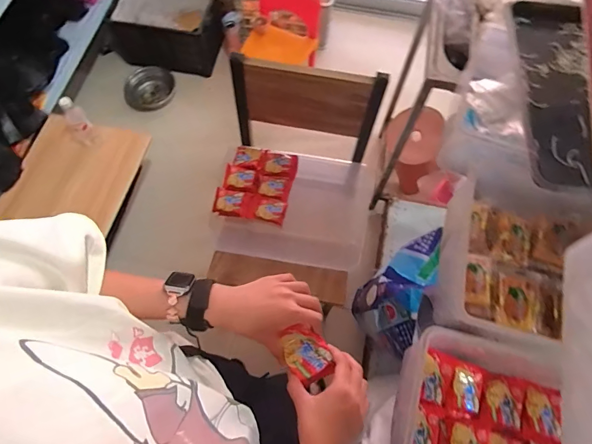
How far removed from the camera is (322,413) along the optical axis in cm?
43.5

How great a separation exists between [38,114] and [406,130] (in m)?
1.285

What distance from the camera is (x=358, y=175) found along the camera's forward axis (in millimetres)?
1535

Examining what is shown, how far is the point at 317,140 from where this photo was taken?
167.6 cm

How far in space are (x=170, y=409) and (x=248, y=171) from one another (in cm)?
72.7

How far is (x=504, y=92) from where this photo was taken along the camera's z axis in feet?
2.681

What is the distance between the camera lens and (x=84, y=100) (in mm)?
1692

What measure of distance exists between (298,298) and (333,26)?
70.94 inches

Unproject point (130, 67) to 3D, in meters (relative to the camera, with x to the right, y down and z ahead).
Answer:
(-0.760, -0.710, 1.771)

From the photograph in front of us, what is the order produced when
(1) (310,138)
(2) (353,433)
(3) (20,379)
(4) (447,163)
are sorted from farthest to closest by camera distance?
(1) (310,138) → (4) (447,163) → (2) (353,433) → (3) (20,379)

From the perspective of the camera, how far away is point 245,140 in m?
1.072

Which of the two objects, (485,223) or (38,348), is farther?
(485,223)

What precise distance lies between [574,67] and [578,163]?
8.49 inches

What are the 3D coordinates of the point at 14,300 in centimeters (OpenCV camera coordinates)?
(-22.3, 6.2, 30.7)

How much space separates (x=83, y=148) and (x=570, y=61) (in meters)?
1.426

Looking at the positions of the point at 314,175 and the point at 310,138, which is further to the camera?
the point at 310,138

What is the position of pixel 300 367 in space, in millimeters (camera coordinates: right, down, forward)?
(6, 189, 502)

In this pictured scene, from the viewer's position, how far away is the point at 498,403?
0.628 m

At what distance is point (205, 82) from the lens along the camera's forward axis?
183.7cm

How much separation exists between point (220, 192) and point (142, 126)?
3.246 ft

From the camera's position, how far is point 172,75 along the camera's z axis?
179.3 centimetres

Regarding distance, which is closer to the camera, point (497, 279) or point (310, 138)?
point (497, 279)

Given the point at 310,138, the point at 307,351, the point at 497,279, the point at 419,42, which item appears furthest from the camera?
the point at 310,138
